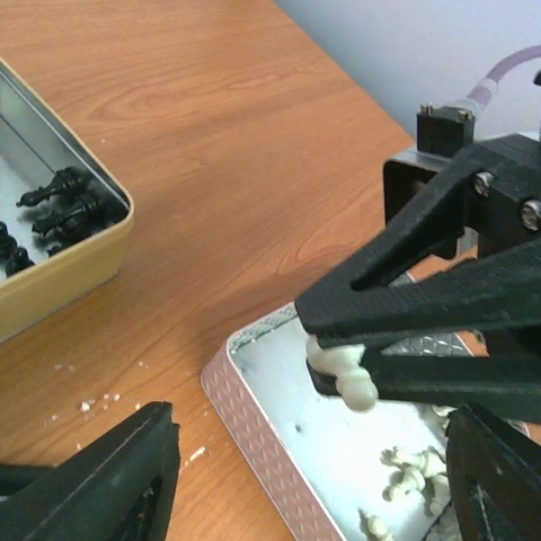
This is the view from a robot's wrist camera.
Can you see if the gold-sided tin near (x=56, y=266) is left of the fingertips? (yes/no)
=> Yes.
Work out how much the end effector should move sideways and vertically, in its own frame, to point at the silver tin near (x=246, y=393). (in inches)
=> Left by 1.4 in / down by 3.5 in.
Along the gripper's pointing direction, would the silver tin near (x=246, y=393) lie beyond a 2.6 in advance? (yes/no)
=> Yes.
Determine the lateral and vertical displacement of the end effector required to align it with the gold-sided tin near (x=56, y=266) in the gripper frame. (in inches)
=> Left by 5.2 in / down by 0.8 in.
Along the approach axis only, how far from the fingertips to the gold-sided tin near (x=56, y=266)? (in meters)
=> Roughly 0.132 m.
